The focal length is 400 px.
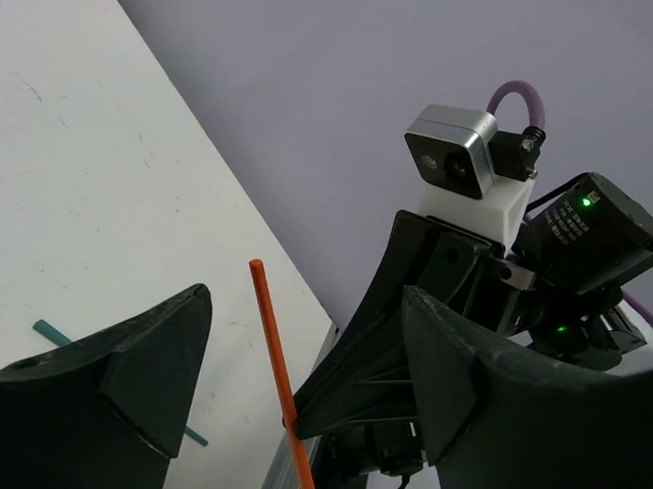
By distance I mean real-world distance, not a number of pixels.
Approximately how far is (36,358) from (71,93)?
1.567 feet

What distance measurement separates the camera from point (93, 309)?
0.352 m

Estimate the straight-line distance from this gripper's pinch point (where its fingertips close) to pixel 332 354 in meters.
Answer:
0.063

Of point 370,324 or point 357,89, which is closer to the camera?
point 370,324

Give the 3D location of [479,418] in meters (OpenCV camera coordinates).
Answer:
(0.029, 0.031, 0.073)

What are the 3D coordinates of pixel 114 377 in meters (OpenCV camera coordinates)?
(-0.041, 0.026, 0.080)

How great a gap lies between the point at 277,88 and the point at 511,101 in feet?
1.234

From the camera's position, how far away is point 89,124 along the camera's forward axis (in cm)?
45.2

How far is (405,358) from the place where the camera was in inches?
7.83

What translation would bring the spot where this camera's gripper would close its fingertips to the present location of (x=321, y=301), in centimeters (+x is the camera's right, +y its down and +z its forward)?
(1.1, 8.8, 64.5)

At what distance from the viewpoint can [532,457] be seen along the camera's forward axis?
0.060 m

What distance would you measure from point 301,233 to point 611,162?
0.513 meters

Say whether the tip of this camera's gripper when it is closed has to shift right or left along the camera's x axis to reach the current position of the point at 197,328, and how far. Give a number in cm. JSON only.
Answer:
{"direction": "left", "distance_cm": 3.5}

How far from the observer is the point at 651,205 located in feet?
1.952

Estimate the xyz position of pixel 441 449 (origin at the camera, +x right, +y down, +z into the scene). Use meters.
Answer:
(0.029, 0.049, 0.096)

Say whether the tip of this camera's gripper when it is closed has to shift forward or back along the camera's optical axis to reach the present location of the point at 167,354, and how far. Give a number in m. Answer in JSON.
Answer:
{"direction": "back", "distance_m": 0.043}

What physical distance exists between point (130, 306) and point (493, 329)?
0.327 metres

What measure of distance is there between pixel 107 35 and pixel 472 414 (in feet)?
2.229

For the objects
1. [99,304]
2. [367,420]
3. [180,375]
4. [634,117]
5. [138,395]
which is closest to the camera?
[138,395]

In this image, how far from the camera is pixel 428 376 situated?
10.8 centimetres

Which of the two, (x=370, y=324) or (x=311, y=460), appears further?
(x=311, y=460)

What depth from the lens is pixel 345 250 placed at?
0.752 meters

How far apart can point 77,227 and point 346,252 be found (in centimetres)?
47.1

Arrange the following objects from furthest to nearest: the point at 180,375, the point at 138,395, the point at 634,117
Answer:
the point at 634,117
the point at 180,375
the point at 138,395

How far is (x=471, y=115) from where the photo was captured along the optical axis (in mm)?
188

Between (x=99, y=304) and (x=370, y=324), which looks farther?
(x=99, y=304)

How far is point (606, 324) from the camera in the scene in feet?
0.915
